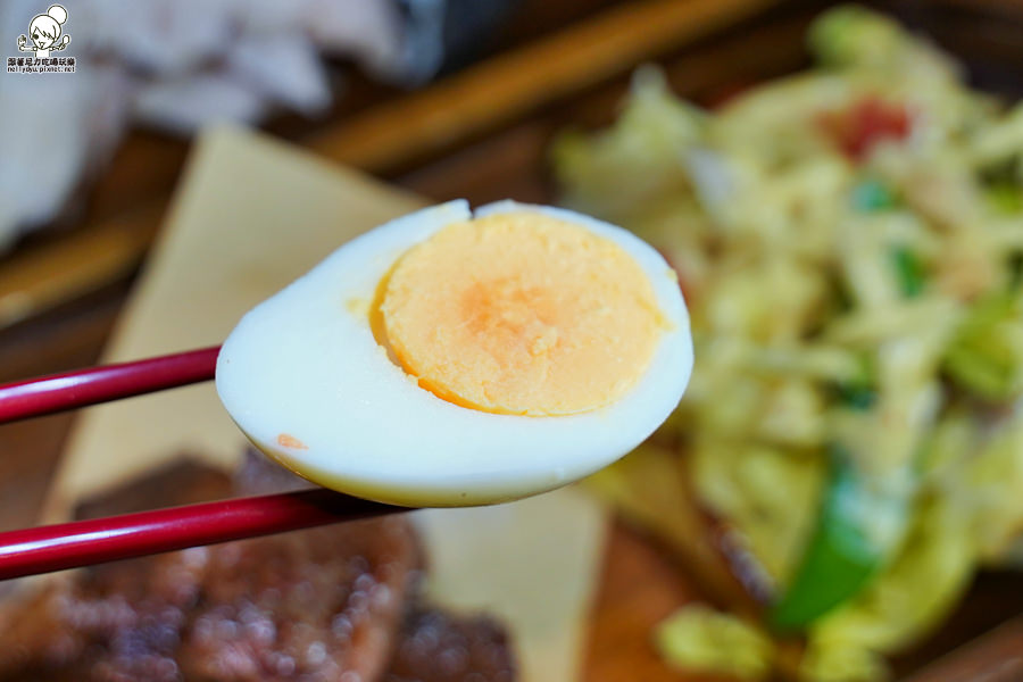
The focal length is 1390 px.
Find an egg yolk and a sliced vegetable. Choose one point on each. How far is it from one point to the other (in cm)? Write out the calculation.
Egg yolk: at (520, 316), depth ≈ 15.3 cm
Sliced vegetable: at (833, 550), depth ≈ 24.6 cm
Gap in the image plane ≈ 6.9 cm
Depth gap = 24.6 − 15.3 = 9.3 cm
Total distance = √(gap in the image plane² + depth gap²) = √(6.9² + 9.3²) = 11.6 cm
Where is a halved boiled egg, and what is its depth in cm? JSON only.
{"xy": [462, 355], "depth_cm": 15.0}
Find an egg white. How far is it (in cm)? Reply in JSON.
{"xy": [407, 422], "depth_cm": 14.6}
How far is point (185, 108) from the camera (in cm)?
29.8
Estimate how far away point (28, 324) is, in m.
0.260
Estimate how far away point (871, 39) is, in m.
0.312
